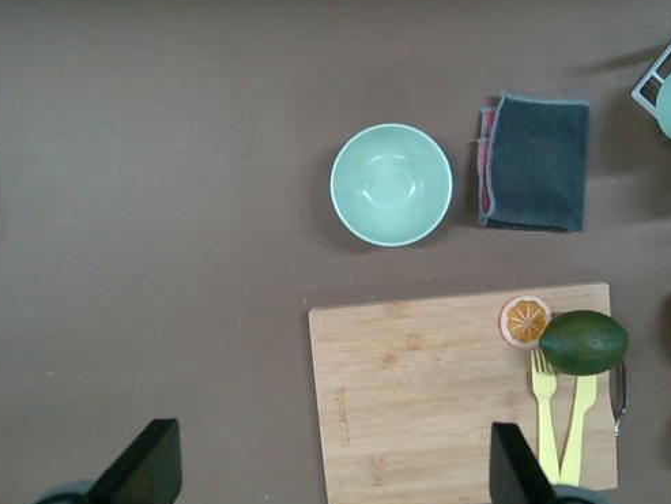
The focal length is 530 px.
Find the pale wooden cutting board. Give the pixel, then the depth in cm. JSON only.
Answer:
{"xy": [462, 399], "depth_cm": 57.4}

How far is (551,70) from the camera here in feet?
1.80

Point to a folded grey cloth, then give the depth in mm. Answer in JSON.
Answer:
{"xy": [536, 162], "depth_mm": 541}

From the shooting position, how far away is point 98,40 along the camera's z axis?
56.9 centimetres

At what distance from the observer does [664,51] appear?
541 millimetres

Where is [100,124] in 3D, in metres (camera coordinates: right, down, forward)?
(-0.250, -0.136, 0.577)

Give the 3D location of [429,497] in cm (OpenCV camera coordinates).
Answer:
(10.6, 27.6, 58.7)

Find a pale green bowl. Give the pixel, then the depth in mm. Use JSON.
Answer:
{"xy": [392, 183], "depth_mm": 554}

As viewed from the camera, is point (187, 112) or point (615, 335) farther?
point (187, 112)

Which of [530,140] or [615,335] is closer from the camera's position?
[615,335]

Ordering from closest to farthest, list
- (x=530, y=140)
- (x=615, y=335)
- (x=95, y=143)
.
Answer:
1. (x=615, y=335)
2. (x=530, y=140)
3. (x=95, y=143)

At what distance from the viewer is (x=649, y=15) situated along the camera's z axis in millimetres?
540

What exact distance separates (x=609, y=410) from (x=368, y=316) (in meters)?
0.29

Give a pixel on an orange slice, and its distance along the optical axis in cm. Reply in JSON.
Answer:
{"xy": [526, 319], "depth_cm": 55.9}

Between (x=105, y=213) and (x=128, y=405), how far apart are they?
0.703ft

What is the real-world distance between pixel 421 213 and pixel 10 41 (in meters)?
0.47

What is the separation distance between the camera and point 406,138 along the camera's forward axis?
523 mm

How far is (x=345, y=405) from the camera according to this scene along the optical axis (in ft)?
1.91

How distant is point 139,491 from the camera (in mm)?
128

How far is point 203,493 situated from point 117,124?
420mm

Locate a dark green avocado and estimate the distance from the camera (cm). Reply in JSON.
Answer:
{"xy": [584, 341], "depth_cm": 50.4}

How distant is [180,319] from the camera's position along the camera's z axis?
1.949ft
